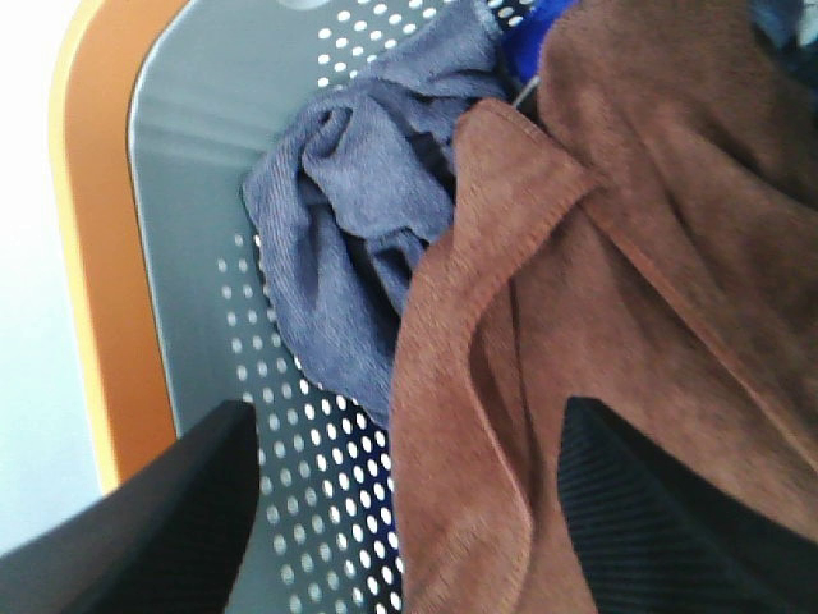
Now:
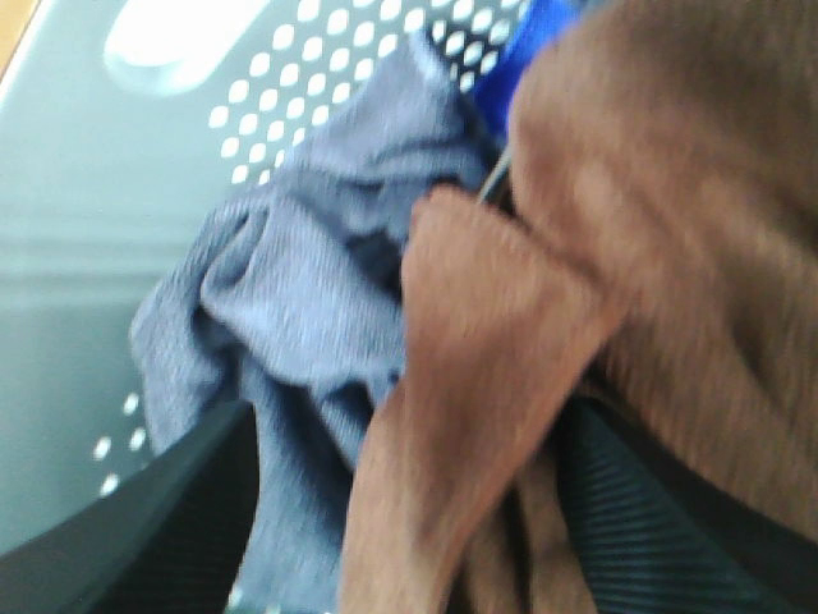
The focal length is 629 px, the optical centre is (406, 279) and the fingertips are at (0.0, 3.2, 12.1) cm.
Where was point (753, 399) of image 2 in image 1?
[679, 235]
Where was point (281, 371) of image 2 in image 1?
[353, 224]
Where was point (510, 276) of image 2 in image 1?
[530, 153]
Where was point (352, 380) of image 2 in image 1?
[394, 245]
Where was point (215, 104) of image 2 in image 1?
[324, 24]
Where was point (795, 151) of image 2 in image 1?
[715, 90]
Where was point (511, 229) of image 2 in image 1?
[534, 125]
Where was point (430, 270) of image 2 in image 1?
[479, 147]
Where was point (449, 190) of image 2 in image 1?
[493, 98]
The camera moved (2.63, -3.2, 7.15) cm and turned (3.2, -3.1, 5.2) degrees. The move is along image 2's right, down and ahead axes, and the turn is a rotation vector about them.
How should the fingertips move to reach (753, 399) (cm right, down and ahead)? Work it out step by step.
Same point in image 1: (679, 235)
Lens distortion: small
With the camera's turn undone = (679, 235) rotated by (-3.2, 3.1, -5.2) degrees = (716, 243)
Parallax in y = 243 - 399 = -156 px
Pixels from centre = 243 - 279 = -36 px
Depth = (focal length · move down - pixels from centre · move ahead) / parallax = (629 · (-3.2) - (-36) · 7.15) / (-156) = (-2012.8 - (-257.4)) / (-156) = -1755.4 / (-156) = 11.3 cm
Right of the camera = (x - centre x) · depth / focal length = (753 - 406) · 11.3 / 629 = 6.2 cm
Down from the camera = (y - centre y) · depth / focal length = (399 - 279) · 11.3 / 629 = 2.2 cm
Offset = (right, down, depth) - fingertips = (6.2, 2.2, 11.3) - (0.0, 3.2, 12.1) = (6.2, -1.0, -0.8) cm
Between the fingers? no
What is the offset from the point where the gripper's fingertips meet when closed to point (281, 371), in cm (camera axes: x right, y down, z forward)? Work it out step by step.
Same point in image 1: (353, 224)
Lens distortion: small
With the camera's turn undone = (353, 224) rotated by (-3.2, 3.1, -5.2) degrees = (384, 263)
Parallax in y = 263 - 371 = -108 px
Pixels from centre = 263 - 279 = -16 px
Depth = (focal length · move down - pixels from centre · move ahead) / parallax = (629 · (-3.2) - (-16) · 7.15) / (-108) = (-2012.8 - (-114.4)) / (-108) = -1898.4 / (-108) = 17.6 cm
Right of the camera = (x - centre x) · depth / focal length = (281 - 406) · 17.6 / 629 = -3.5 cm
Down from the camera = (y - centre y) · depth / focal length = (371 - 279) · 17.6 / 629 = 2.6 cm
Offset = (right, down, depth) - fingertips = (-3.5, 2.6, 17.6) - (0.0, 3.2, 12.1) = (-3.5, -0.6, 5.5) cm
Between the fingers? no
